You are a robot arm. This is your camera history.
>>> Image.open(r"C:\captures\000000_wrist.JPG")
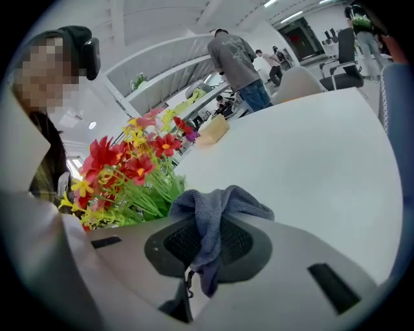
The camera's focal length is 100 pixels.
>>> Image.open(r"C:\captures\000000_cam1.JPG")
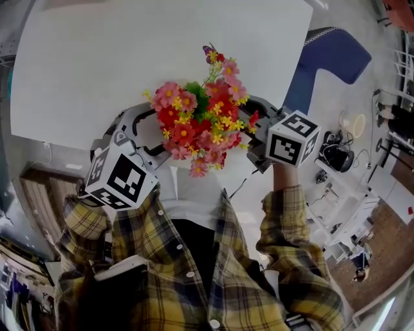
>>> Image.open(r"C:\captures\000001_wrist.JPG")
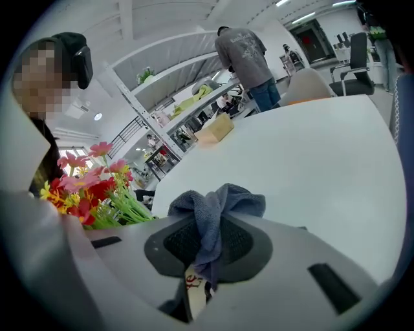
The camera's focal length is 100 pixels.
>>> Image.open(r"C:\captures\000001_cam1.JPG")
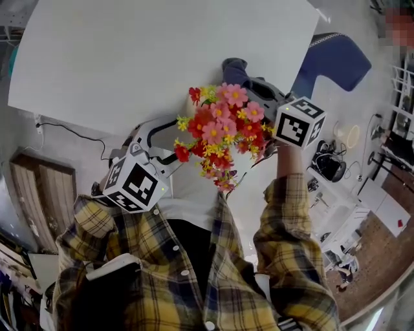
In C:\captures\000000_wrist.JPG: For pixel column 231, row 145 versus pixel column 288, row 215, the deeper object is pixel column 231, row 145.
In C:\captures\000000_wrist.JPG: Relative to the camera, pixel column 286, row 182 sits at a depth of 0.118 m.
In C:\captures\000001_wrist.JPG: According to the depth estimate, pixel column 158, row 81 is 0.677 m from the camera.
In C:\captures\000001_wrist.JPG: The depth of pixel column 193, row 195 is 0.094 m.
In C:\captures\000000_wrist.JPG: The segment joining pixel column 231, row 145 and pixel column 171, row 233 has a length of 0.299 m.
